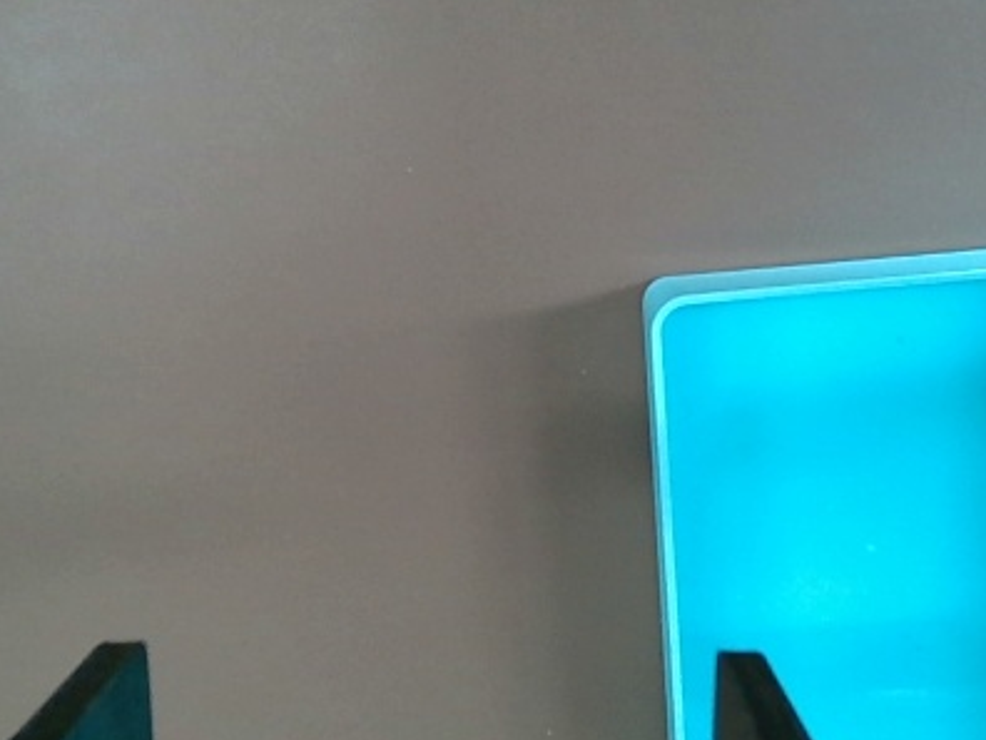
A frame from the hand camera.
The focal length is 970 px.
The arm's lateral step to align the jaws with the turquoise bin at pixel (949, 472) is 24.8 centimetres to the right.
The camera's distance to the turquoise bin comes out to 50.3 centimetres.
